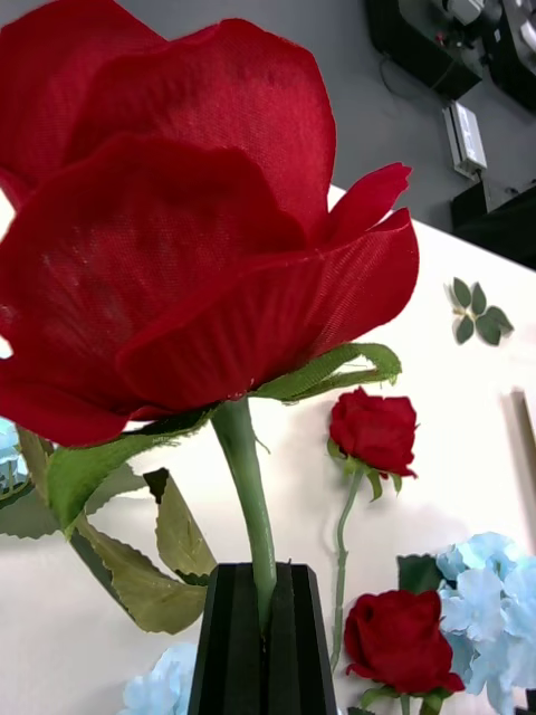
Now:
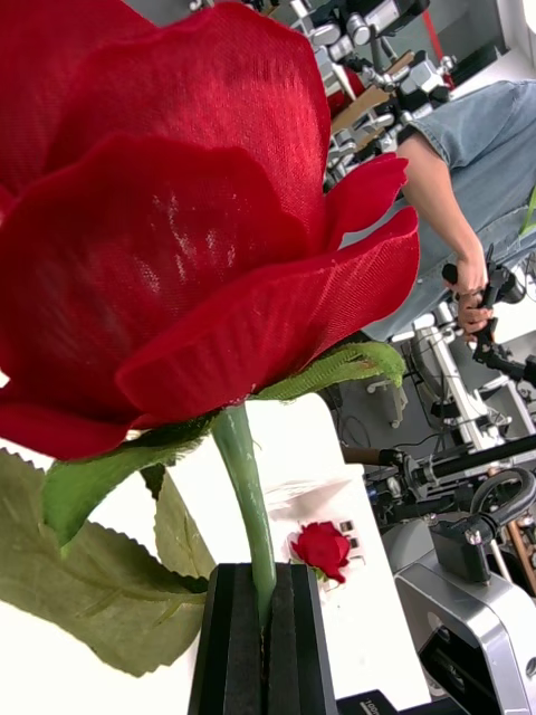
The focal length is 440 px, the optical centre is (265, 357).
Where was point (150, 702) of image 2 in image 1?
[502, 511]
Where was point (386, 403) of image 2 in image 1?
out of view
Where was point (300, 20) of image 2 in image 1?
out of view
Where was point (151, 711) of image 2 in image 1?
[503, 516]
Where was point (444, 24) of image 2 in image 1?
out of view
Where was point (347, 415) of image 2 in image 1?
out of view
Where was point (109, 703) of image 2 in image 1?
[480, 501]
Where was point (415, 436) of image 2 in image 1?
out of view
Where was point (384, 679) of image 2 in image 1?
out of view
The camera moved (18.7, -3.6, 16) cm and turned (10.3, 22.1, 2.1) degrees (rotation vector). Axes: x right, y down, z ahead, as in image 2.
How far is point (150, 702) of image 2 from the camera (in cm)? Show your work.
Same point in image 1: (502, 511)
Lens distortion: too large to triangulate
Depth by eye ~ 39.2 cm
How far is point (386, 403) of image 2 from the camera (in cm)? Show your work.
Same point in image 1: out of view, so can't triangulate
Depth by eye ~ 367.4 cm
